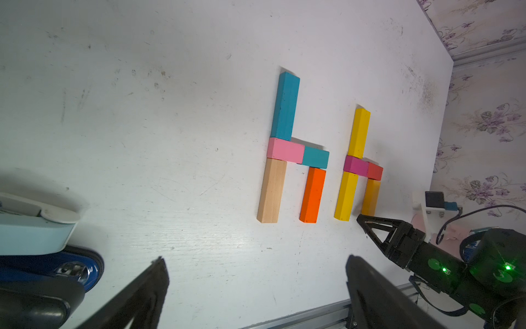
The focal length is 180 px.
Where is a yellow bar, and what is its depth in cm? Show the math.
Position in the image: (349, 179)
Opposite edges: (341, 220), (351, 173)
Size in pixels = √((351 − 341)² + (220 − 173)²) = 48 px
Physical size ≈ 9.0 cm
Distance = focal length × physical size ÷ size in pixels = 180 × 9.0 ÷ 48 = 33.8 cm
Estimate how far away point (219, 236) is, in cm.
25.1
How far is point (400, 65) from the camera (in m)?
0.442
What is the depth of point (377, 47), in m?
0.389
